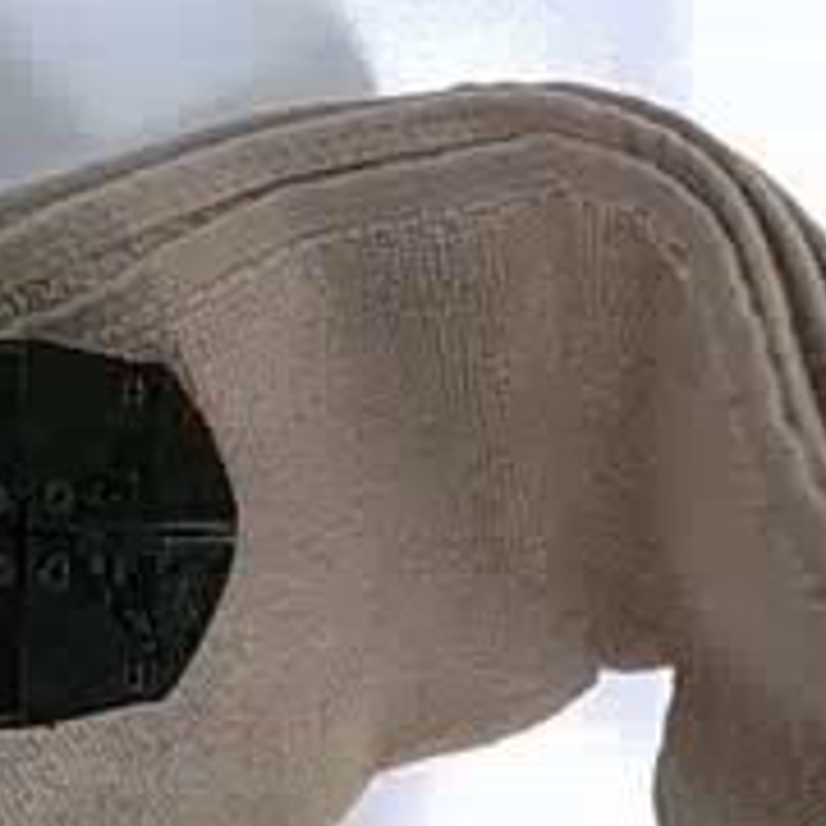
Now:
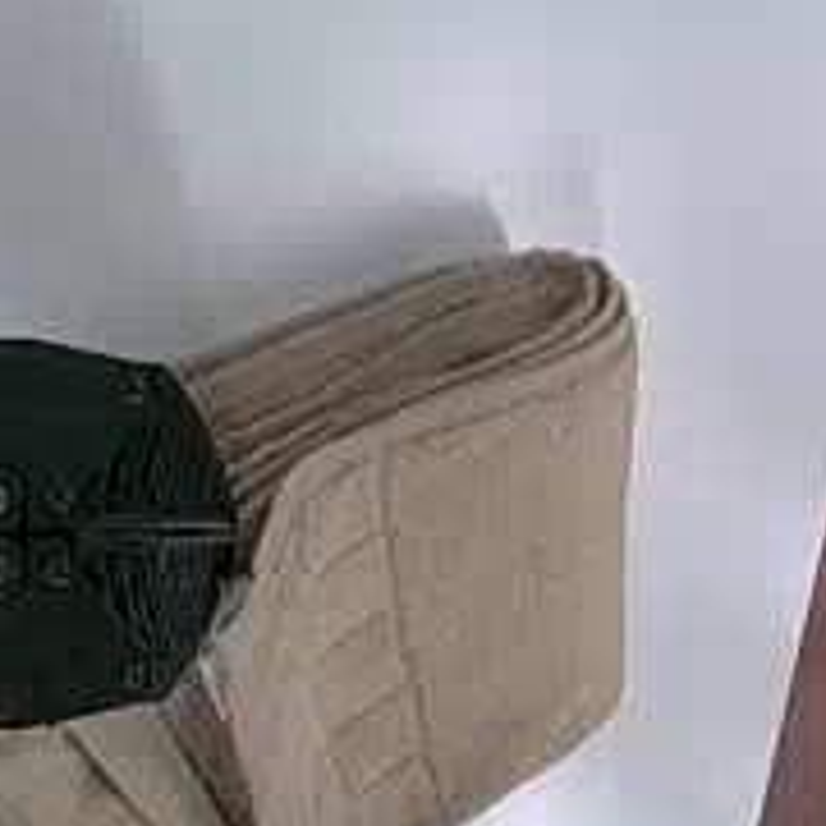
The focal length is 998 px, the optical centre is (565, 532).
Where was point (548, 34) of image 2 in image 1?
out of view
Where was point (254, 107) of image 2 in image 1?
out of view
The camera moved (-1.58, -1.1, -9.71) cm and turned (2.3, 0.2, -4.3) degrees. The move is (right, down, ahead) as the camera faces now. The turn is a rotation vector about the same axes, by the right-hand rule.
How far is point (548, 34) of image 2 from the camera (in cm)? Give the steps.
Match in image 1: out of view, so can't triangulate
Depth by eye: about 26.3 cm
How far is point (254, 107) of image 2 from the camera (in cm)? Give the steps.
Match in image 1: out of view, so can't triangulate
Depth by eye: about 21.8 cm
